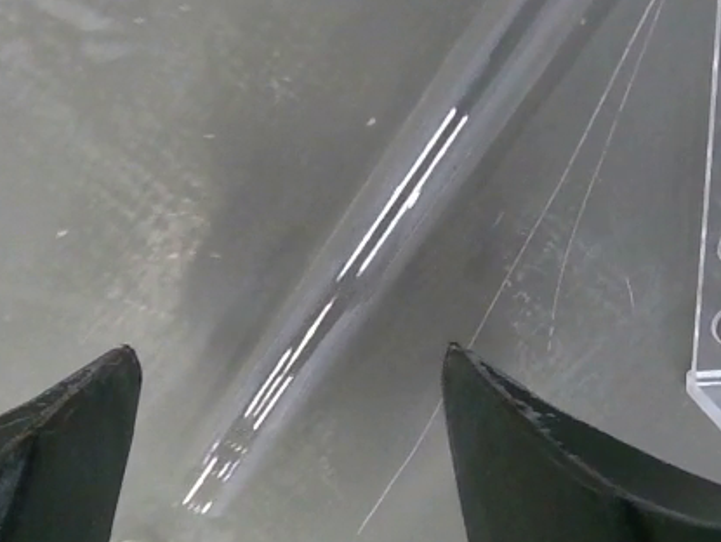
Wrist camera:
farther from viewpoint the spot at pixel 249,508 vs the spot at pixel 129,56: the spot at pixel 249,508
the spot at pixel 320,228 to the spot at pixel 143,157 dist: 1.8 inches
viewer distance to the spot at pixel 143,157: 6.2 inches
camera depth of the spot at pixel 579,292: 6.5 inches
